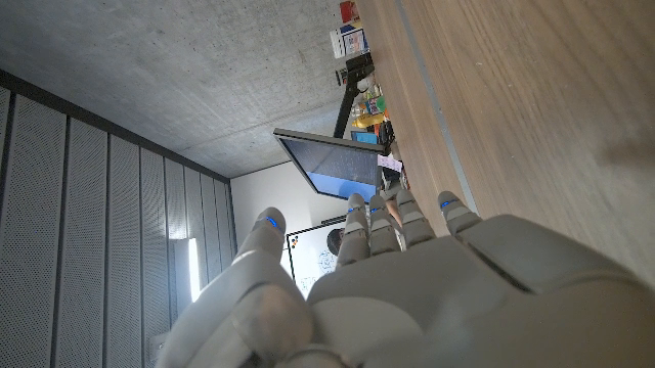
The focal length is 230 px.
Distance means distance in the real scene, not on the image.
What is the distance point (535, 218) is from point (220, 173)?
104.48 inches

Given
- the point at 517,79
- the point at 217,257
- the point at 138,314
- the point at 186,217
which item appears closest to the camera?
the point at 517,79

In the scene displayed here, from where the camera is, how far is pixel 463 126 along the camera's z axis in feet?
0.829

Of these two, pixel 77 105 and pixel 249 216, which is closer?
pixel 77 105

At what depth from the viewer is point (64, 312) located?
3.407ft

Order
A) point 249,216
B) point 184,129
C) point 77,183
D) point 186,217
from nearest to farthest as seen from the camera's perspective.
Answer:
point 77,183, point 184,129, point 186,217, point 249,216

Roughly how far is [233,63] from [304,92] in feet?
1.616

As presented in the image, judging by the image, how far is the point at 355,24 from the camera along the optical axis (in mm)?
999

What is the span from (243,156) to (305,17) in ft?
4.690

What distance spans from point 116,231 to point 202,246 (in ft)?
2.287

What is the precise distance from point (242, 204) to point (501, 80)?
2634 millimetres

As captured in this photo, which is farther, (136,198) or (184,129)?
(184,129)

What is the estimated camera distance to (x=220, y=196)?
94.72 inches

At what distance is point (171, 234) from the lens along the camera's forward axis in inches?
66.97

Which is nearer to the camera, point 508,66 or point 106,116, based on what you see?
point 508,66

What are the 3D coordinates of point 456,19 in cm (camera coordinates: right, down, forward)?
(12.4, -15.6, 21.9)

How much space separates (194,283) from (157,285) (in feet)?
0.743

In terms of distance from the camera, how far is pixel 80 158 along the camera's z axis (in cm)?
123.8

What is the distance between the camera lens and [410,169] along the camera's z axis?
19.74 inches

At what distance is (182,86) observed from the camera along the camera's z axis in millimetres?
1328

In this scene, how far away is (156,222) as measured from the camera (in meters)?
1.601

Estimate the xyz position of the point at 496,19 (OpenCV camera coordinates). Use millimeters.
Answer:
(127, -122, 171)

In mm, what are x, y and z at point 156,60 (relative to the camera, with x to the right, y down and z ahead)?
(-872, -626, 1147)
